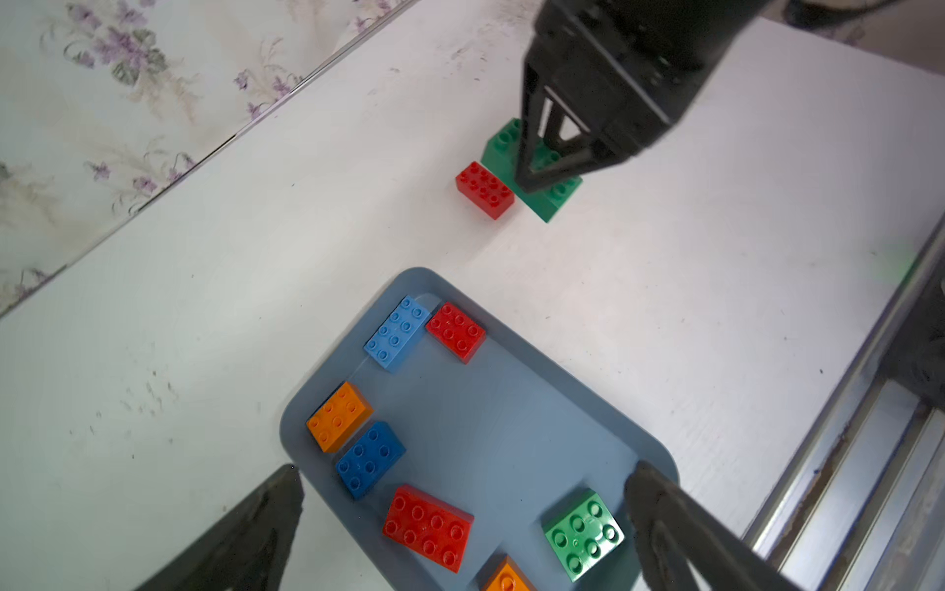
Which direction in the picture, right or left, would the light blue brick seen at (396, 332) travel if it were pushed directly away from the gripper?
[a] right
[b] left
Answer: [b] left
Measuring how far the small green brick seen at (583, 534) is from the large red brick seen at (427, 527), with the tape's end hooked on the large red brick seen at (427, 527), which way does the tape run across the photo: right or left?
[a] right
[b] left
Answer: [a] right
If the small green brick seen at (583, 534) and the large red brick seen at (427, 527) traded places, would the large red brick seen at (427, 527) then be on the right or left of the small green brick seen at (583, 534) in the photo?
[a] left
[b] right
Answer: [b] right
